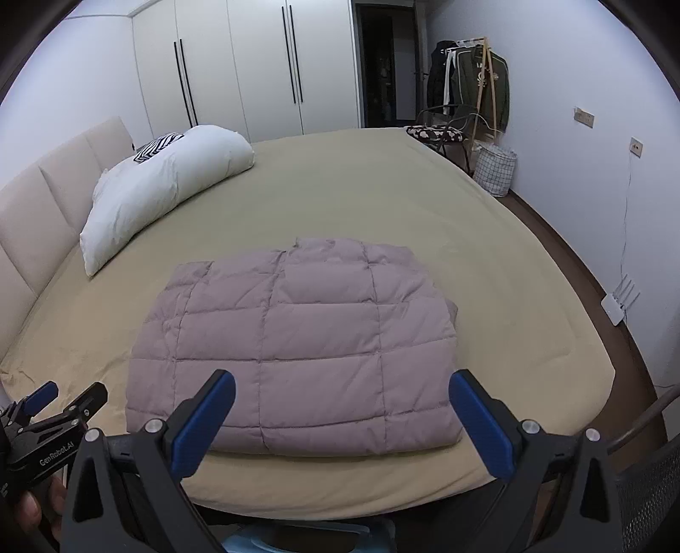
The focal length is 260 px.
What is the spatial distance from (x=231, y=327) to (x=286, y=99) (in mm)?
2198

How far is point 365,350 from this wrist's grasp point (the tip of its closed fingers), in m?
0.184

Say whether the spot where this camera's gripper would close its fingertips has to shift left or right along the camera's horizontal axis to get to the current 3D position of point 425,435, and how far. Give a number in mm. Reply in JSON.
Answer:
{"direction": "right", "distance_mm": 96}

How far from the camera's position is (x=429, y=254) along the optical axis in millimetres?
527

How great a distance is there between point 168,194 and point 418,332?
3.264 ft

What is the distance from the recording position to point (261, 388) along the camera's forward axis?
28.7 cm

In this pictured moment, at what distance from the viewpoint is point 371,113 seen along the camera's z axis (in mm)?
3571

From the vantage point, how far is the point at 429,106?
2.046 m

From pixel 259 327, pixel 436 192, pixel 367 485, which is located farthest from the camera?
pixel 436 192

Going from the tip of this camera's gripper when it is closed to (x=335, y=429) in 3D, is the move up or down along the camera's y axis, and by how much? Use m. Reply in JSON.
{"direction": "down", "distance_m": 0.112}

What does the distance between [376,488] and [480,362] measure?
0.233 meters

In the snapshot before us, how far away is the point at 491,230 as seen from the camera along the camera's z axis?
58.3 cm

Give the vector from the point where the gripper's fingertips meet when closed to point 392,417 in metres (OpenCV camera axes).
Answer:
(0.058, 0.100, 0.135)

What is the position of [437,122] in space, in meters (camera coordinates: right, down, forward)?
(0.951, -1.674, 2.023)

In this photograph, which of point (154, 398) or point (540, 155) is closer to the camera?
point (154, 398)

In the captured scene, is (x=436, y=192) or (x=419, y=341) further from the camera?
(x=436, y=192)

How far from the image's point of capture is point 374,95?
132.75 inches

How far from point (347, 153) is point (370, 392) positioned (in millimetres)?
1101

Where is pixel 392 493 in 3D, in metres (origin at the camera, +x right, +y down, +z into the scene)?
(0.063, 0.239, 0.243)

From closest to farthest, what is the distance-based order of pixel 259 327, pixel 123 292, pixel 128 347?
pixel 259 327, pixel 128 347, pixel 123 292

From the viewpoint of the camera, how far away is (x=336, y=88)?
1705mm

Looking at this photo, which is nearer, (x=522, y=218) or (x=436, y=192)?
(x=436, y=192)

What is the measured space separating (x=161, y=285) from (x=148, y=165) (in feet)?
2.009

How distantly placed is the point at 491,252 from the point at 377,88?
430.1 centimetres

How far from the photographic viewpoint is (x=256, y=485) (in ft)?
0.827

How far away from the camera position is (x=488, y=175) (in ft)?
5.742

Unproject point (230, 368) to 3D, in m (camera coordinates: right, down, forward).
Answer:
(-0.139, 0.094, 0.304)
